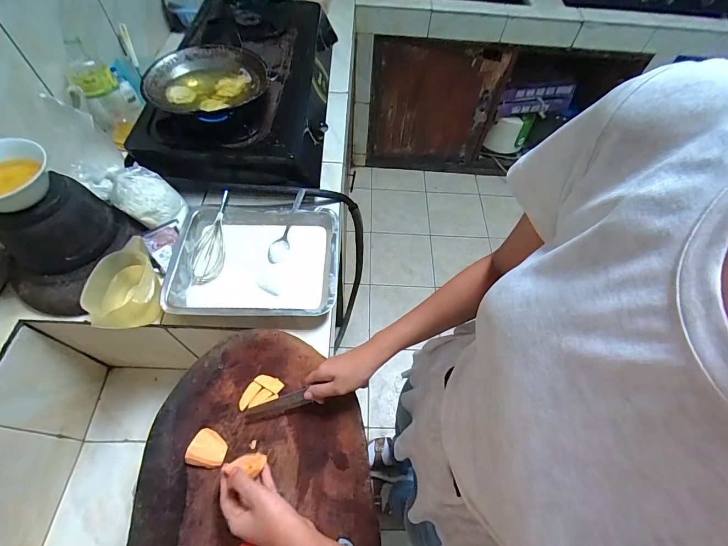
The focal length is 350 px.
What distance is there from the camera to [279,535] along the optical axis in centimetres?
35.7

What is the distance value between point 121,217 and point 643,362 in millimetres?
751

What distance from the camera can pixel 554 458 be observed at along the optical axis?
0.20m

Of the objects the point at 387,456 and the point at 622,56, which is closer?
the point at 387,456

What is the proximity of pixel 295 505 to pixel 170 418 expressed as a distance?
0.22m

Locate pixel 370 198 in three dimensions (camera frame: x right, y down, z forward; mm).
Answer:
(35, -395, 1830)

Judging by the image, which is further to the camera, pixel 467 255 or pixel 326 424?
pixel 467 255

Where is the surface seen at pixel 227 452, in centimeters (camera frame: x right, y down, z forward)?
(-19.2, 25.3, 49.0)

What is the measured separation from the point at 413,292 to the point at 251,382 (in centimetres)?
107.8

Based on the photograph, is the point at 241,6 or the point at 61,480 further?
the point at 241,6

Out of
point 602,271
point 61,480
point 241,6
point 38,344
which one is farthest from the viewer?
point 241,6

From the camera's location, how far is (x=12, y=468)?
1.936 ft

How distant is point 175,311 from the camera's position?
57.7 cm

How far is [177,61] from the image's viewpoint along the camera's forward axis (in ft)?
2.33

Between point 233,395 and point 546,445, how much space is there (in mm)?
457

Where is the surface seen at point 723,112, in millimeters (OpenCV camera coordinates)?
(185, -82, 178)

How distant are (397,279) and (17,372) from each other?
4.073 feet

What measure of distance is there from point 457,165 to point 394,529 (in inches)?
65.96

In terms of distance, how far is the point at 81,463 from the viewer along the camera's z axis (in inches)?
29.09

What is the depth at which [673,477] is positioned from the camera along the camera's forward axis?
153 millimetres

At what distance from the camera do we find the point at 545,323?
0.727 feet

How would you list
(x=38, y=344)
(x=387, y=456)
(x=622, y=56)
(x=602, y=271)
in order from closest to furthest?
1. (x=602, y=271)
2. (x=38, y=344)
3. (x=387, y=456)
4. (x=622, y=56)

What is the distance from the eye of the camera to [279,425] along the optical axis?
1.678ft
